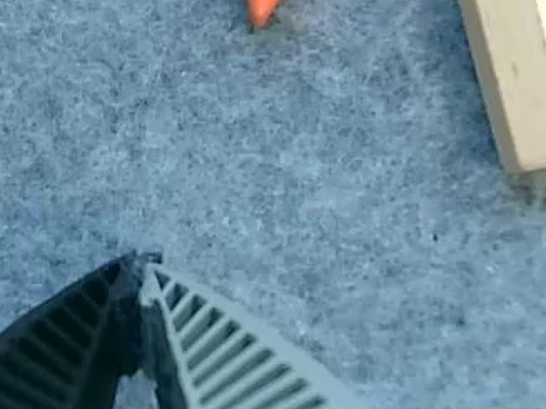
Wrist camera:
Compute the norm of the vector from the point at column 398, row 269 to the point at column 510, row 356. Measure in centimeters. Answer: I'd say 2.2 cm.
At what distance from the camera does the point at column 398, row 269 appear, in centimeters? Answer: Close to 13.2 cm.
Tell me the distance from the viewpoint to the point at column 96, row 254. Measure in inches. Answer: About 5.2 in.
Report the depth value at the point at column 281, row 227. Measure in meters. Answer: Somewhere near 0.133 m.
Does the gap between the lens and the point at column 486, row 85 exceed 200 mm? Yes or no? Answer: No
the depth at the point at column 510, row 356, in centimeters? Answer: Maybe 13.2 cm.
